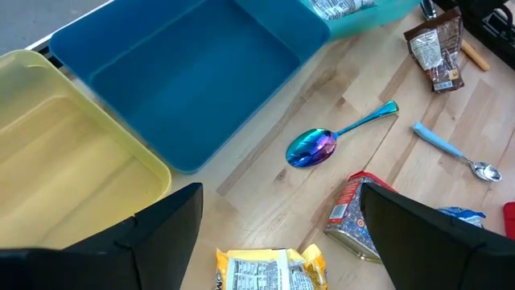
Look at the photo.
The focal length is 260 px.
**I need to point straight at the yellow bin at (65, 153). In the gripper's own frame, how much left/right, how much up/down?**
21.4 cm to the left, 4.3 cm down

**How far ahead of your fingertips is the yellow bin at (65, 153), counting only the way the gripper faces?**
15.5 cm

